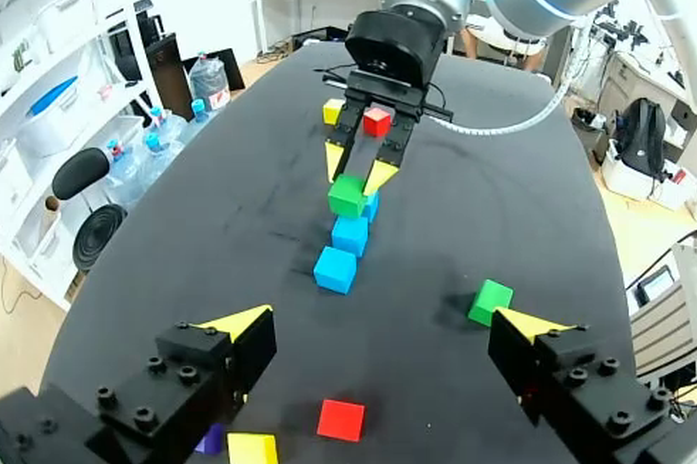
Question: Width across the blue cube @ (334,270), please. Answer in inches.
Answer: I'd say 1.4 inches.

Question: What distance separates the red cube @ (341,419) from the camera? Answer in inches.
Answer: It's 6.8 inches away.

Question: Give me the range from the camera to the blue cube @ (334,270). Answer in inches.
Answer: It's roughly 10.2 inches from the lens.

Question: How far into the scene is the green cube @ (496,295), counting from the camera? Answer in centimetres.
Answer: Around 24.5 centimetres.

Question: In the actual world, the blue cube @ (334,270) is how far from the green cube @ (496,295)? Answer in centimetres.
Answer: approx 14.7 centimetres

